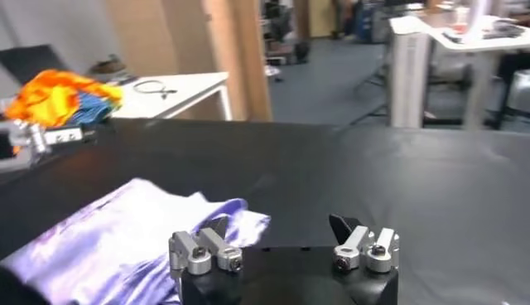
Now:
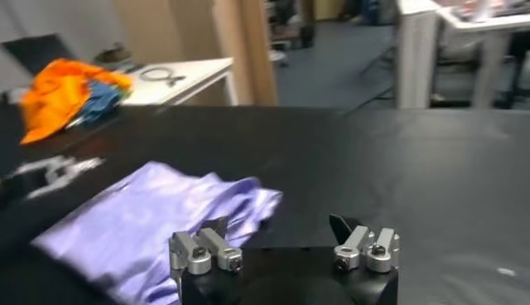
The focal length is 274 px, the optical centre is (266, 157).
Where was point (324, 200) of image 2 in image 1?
[315, 223]
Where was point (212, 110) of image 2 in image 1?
[203, 125]
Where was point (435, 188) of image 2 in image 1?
[431, 212]
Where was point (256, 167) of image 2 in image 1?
[245, 186]
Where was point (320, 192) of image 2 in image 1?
[311, 214]
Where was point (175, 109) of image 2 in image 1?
[165, 123]
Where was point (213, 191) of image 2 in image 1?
[199, 211]
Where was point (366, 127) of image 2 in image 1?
[359, 145]
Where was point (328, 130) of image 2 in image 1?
[320, 148]
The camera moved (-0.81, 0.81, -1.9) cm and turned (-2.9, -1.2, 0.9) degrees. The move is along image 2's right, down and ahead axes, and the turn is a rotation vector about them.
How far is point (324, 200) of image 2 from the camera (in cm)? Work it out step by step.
Match in image 1: (315, 223)
Lens distortion: small
Without the rotation = (315, 223) rotated by (2.9, 1.2, -0.9) degrees = (321, 208)
Parallax in y = 208 − 200 = 8 px, too small to triangulate
Depth ≈ 39.3 cm
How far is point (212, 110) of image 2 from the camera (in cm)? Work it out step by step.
Match in image 1: (203, 125)
Lens distortion: small
Without the rotation = (203, 125) rotated by (2.9, 1.2, -0.9) degrees = (208, 112)
Parallax in x = 208 − 212 = -4 px, too small to triangulate
Depth ≈ 77.9 cm
